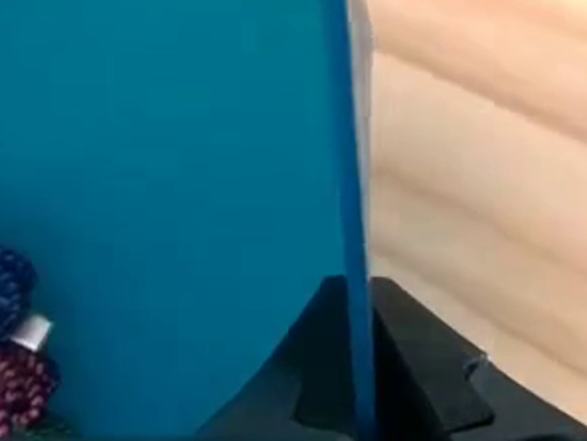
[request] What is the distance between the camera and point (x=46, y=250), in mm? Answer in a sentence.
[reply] The z-distance from the camera to point (x=46, y=250) is 162 millimetres.
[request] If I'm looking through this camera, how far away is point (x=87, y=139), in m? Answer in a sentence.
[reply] Point (x=87, y=139) appears at a camera distance of 0.157 metres.
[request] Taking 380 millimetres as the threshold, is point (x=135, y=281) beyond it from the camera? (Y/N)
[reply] N.
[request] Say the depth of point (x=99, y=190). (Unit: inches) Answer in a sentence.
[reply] The depth of point (x=99, y=190) is 6.2 inches.
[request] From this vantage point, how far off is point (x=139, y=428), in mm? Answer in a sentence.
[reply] In camera coordinates, point (x=139, y=428) has a depth of 164 millimetres.
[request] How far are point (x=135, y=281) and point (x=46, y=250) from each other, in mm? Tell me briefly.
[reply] Straight-line distance, point (x=135, y=281) to point (x=46, y=250): 25 millimetres.
